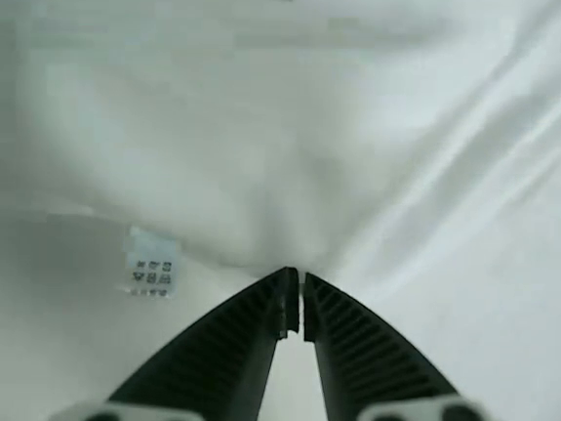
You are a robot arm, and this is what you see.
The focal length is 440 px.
Versus the small white care label, is the white cloth at 411,145 further right or further left in the image?
a: left
b: right
-> b
The small white care label wider than 3 centimetres?
a: No
b: Yes
-> a
Up or down in the image: which way must the white cloth at 411,145 move to reach the small white care label?
a: down
b: up
-> a
